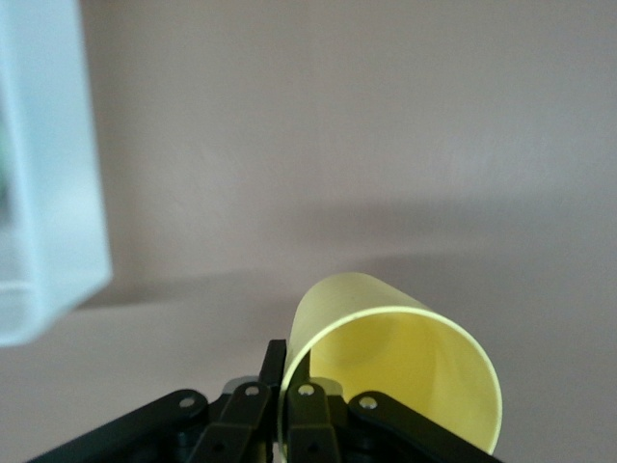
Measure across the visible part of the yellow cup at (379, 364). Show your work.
Real span ≈ 7.0 cm
Opposite edges: (285, 368), (489, 360)
Span in pixels = √((489 - 285)² + (368 - 360)²) = 204 px
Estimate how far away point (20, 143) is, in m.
0.182
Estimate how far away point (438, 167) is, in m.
0.295
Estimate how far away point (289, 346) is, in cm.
15.2
